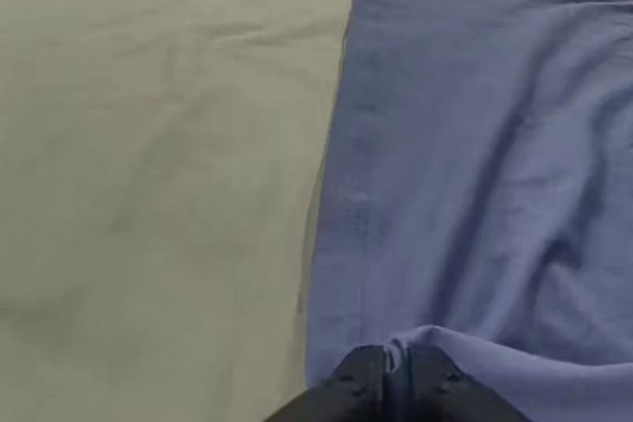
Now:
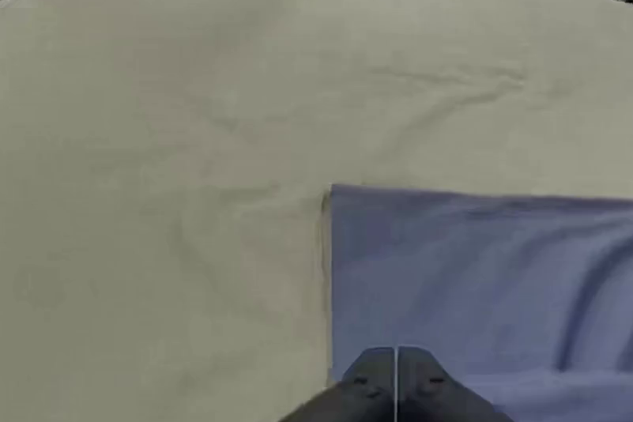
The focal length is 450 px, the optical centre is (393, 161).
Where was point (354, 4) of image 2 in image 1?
out of view
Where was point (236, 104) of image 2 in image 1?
out of view
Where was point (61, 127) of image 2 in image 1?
[56, 7]
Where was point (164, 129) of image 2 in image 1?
out of view
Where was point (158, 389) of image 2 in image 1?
[144, 180]
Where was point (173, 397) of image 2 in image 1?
[159, 185]
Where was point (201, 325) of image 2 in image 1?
[193, 126]
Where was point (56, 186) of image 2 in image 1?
[51, 45]
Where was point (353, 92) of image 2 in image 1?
out of view
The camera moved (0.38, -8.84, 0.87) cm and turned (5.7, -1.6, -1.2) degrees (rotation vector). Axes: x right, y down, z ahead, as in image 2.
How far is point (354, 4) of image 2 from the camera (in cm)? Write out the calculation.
In image 1: out of view, so can't triangulate
Depth by eye ≈ 67.1 cm
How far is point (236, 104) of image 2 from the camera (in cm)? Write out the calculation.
In image 1: out of view, so can't triangulate
Depth by eye ≈ 40.4 cm
